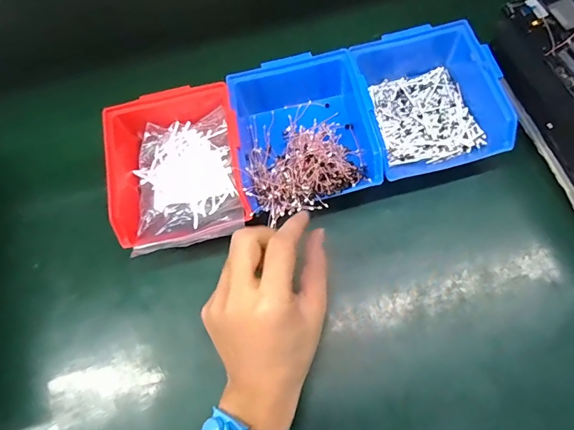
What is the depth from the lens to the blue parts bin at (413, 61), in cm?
39.9
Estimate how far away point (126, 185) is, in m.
0.355
